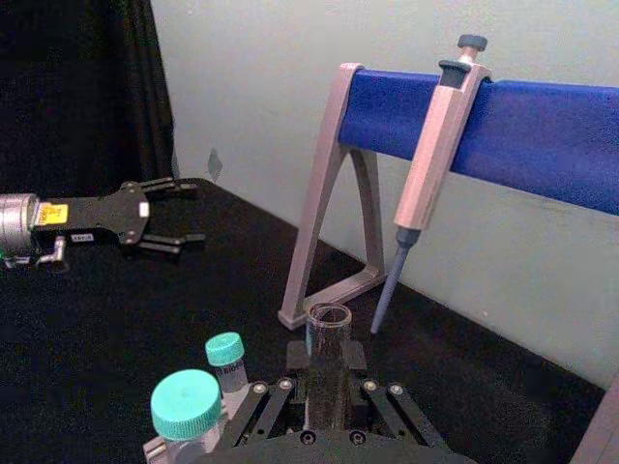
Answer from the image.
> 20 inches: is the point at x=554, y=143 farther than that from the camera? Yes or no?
No
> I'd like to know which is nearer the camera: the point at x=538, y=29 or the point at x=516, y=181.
point at x=516, y=181
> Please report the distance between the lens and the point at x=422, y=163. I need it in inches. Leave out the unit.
10.6
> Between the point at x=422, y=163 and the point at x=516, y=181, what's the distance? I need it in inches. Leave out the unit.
2.5
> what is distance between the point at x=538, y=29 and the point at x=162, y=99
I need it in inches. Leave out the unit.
32.5
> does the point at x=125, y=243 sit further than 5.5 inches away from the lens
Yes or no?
Yes
